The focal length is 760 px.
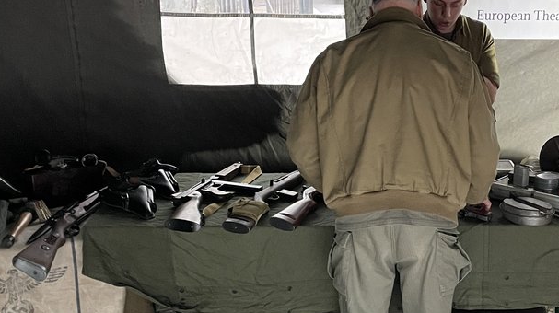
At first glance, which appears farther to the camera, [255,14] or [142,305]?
[255,14]

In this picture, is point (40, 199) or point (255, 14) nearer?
point (40, 199)

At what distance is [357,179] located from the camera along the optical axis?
2108 millimetres

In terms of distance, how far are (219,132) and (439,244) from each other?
1971 mm

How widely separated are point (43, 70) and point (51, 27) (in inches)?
8.4

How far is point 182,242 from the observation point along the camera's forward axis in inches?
101

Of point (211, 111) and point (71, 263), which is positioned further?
point (211, 111)

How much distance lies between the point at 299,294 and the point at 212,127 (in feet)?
5.11

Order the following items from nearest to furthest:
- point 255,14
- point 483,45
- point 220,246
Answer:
1. point 220,246
2. point 483,45
3. point 255,14

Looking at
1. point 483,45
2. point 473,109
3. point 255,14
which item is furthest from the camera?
point 255,14

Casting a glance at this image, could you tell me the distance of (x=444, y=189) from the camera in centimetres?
211

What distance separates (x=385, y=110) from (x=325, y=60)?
0.76ft

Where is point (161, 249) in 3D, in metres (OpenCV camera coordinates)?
(-0.39, 0.31, 2.58)

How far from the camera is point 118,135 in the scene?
395 cm

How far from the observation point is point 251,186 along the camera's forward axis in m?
3.00

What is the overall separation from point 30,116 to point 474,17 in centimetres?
226

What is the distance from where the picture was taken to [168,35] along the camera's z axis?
383 centimetres

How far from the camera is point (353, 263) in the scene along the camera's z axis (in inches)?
87.1

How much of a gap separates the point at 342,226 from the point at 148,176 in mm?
1096

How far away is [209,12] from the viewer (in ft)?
12.5

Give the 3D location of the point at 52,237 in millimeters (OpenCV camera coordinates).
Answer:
(-725, 265, 2558)

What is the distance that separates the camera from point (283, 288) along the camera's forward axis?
2573mm

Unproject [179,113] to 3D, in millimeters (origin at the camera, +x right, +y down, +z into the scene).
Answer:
(-497, -214, 3930)
